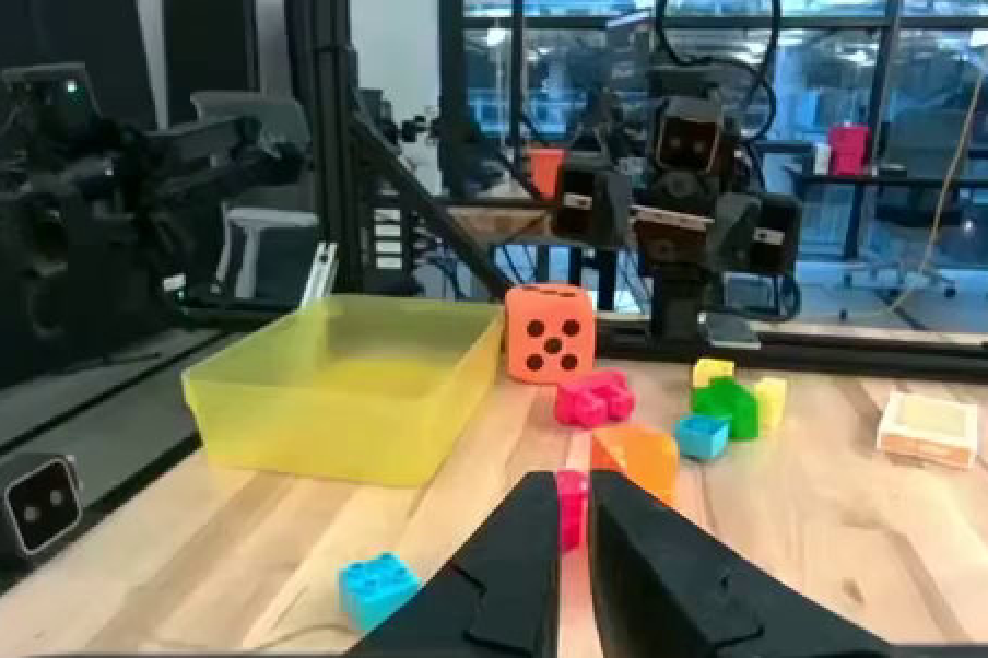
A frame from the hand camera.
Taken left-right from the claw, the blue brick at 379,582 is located 8.1 cm left.
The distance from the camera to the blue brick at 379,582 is 35.9 cm.
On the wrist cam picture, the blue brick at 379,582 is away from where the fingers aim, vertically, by 16.1 cm down.
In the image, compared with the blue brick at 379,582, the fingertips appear higher.
